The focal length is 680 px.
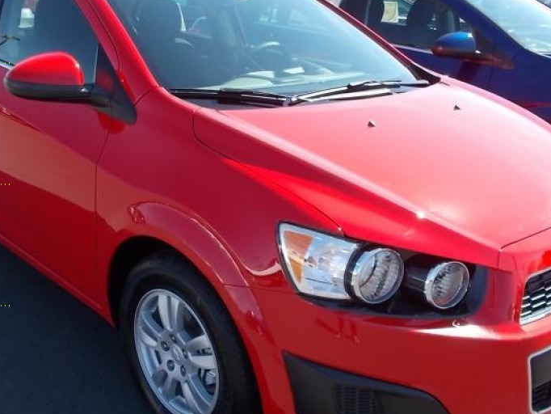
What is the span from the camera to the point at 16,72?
8.18 feet

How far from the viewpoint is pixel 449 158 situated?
2.36 m

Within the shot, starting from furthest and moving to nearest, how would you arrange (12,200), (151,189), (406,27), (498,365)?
1. (406,27)
2. (12,200)
3. (151,189)
4. (498,365)

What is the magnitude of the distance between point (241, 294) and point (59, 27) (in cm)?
159

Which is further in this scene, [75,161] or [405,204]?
[75,161]

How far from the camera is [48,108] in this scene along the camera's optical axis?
2758mm

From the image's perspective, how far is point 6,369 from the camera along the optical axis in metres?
2.88

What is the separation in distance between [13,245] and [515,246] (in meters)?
2.31

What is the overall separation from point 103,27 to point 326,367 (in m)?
1.59

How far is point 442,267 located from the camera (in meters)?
1.93

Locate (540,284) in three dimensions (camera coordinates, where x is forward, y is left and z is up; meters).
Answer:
(2.04, -0.79, -0.23)

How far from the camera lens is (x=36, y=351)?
3038mm

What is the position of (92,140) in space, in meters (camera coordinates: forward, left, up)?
(2.55, 0.69, 0.25)

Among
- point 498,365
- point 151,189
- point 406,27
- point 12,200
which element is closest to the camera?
point 498,365

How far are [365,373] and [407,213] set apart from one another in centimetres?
47

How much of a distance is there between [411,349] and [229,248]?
0.60 m

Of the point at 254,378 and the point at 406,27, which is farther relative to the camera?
the point at 406,27

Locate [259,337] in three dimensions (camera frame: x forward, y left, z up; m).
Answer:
(2.01, 0.05, -0.39)

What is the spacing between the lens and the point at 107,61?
2573 millimetres

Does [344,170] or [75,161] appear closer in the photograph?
[344,170]

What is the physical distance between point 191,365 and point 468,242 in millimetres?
1052

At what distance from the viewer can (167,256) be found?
7.55 ft

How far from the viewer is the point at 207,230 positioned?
209 cm
